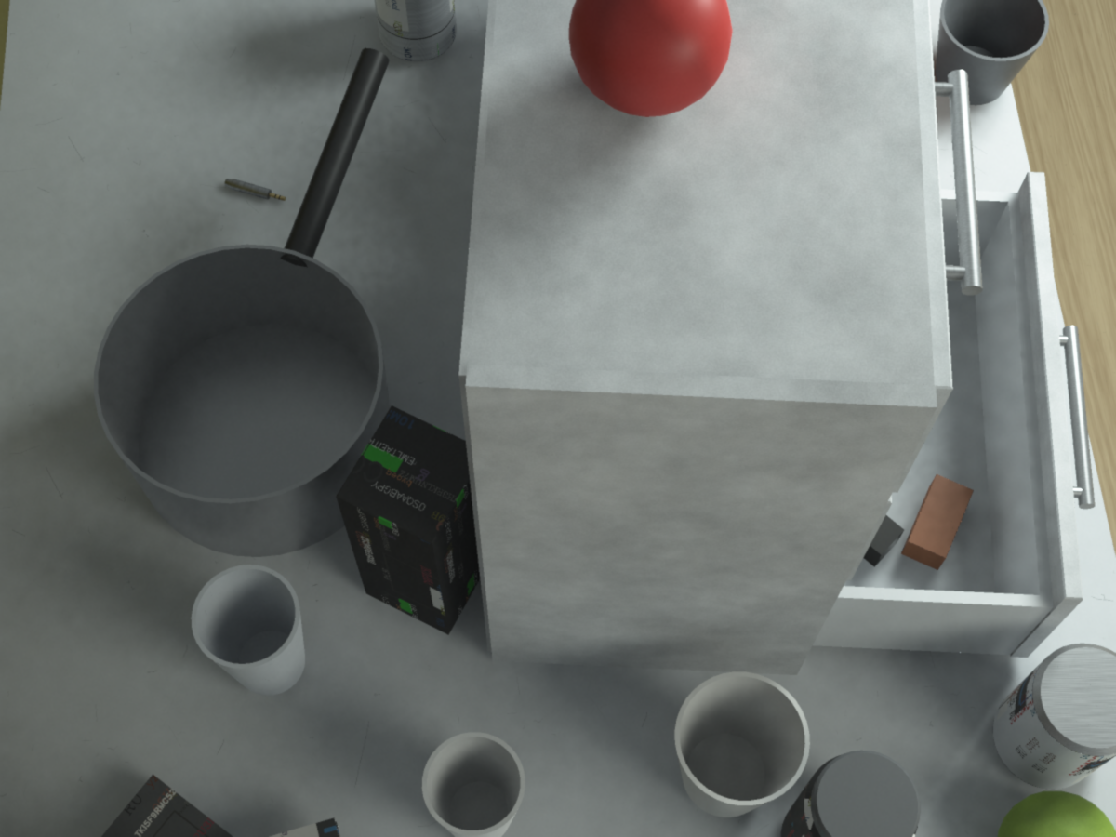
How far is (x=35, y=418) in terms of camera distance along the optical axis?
1.24 meters

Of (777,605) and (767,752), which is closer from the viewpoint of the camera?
(777,605)

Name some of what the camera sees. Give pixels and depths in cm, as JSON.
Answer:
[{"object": "cup", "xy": [251, 628], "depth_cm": 115.7}, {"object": "plug", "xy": [252, 189], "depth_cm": 131.8}]

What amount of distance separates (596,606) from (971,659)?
0.30 metres

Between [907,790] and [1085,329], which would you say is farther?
[1085,329]

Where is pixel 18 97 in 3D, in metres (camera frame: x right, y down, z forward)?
(-0.451, -0.268, 1.363)

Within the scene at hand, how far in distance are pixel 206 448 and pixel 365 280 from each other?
0.606 feet

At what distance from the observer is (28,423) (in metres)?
1.24

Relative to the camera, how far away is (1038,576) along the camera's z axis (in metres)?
1.07

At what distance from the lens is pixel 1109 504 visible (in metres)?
1.93

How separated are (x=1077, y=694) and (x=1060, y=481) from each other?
0.14 metres

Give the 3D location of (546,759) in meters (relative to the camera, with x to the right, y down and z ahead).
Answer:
(-0.008, 0.237, 1.137)

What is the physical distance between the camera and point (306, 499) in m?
1.12

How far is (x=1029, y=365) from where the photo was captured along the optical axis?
1.13m

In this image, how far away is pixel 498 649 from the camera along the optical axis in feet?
3.74

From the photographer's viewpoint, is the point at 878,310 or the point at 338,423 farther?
the point at 338,423

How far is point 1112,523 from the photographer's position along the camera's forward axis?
6.307 ft

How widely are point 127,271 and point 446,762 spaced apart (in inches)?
19.31
